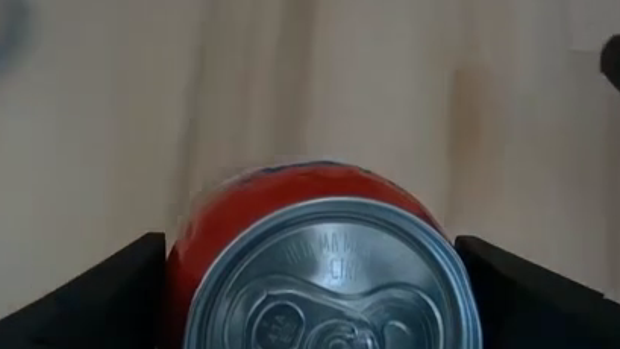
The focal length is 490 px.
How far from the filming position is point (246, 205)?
0.093 meters

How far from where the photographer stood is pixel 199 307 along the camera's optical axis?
0.279 feet

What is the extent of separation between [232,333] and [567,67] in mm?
399

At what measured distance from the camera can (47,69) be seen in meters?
0.244

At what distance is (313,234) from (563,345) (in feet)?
0.138

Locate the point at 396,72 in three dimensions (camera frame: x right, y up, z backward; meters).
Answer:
(0.067, 0.080, -0.389)

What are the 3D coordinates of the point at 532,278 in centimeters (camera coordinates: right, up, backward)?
(3.8, -1.8, -8.5)

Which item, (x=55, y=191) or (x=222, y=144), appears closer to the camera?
(x=55, y=191)

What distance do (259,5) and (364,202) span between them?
329mm

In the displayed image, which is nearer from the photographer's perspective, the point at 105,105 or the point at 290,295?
the point at 290,295

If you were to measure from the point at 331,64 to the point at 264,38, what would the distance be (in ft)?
0.183

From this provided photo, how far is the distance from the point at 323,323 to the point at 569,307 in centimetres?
3.9

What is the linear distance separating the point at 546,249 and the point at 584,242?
0.030 m

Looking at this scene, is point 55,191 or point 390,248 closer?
point 390,248

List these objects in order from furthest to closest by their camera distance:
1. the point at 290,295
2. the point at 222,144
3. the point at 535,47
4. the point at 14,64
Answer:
the point at 535,47
the point at 222,144
the point at 14,64
the point at 290,295

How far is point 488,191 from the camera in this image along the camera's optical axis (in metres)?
0.385

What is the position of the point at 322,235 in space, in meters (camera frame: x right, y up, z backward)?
(0.002, -0.011, -0.090)

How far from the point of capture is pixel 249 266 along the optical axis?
8.7 centimetres

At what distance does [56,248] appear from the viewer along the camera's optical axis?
0.781 feet

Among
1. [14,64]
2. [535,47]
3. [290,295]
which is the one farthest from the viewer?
[535,47]

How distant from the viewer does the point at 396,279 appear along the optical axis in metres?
0.092

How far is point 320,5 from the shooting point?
390 mm

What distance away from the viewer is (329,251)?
0.296 ft
